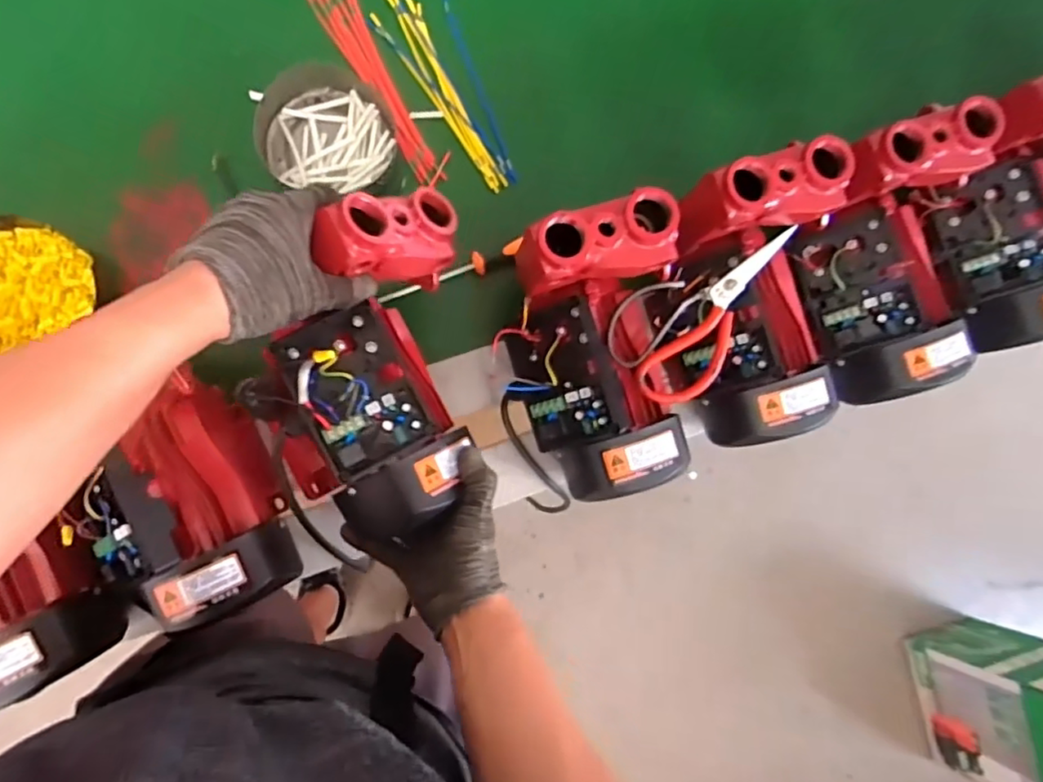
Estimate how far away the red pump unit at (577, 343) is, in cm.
54.4
